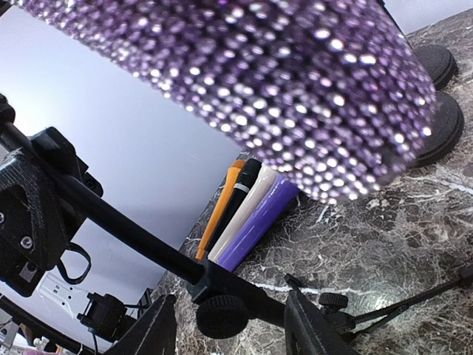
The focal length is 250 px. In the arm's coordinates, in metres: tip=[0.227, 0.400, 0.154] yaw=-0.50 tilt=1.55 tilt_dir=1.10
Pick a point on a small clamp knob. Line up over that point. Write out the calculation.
Small clamp knob: at (222, 316)
Spot straight below the gripper: (230, 306)
Offset right in the image ≈ -0.004 m
Offset up in the image ≈ -0.003 m
Image right, in the arm's axes = (cos(yaw), sin(yaw)) = (cos(-0.50), sin(-0.50)) = (0.878, -0.479)
Image up, in the arm's axes = (-sin(yaw), cos(yaw)) = (0.479, 0.878)
Move = offset right × image right + offset up × image up = -0.004 × (0.878, -0.479) + (-0.003) × (0.479, 0.878) = (-0.005, -0.001) m
Target = tip + move = (0.227, 0.400) + (-0.005, -0.001) = (0.222, 0.399) m
Length of the move = √((-0.005)² + (-0.001)²) = 0.005 m
Lined up already (within 0.02 m)? 0.005 < 0.02, so yes
